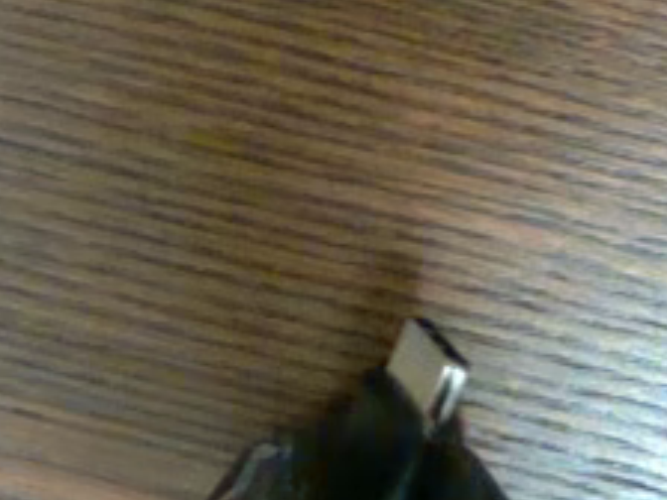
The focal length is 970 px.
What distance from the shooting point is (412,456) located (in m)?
0.092

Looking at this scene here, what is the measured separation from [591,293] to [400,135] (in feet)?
0.079

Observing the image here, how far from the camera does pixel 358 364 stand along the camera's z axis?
97 mm

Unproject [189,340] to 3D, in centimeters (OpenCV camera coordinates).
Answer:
(-1.4, 0.9, 9.7)

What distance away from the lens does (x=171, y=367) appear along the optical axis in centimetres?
9.8

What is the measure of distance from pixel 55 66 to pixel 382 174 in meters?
0.031

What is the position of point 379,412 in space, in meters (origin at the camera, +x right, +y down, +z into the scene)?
(0.005, 0.015, 0.094)

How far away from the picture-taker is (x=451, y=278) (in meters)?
0.093

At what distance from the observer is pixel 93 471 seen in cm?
10.4

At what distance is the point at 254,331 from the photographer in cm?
9.6

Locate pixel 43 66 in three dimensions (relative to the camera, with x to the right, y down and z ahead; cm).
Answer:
(-2.6, -1.7, 8.6)

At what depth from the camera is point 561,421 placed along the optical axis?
0.099 meters

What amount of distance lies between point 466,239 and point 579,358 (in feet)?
0.056

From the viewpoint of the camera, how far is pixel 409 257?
9.2cm

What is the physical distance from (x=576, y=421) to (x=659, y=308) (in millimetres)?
15

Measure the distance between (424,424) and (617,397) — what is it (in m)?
0.020

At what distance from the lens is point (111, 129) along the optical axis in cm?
8.8

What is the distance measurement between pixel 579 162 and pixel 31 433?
0.201 feet
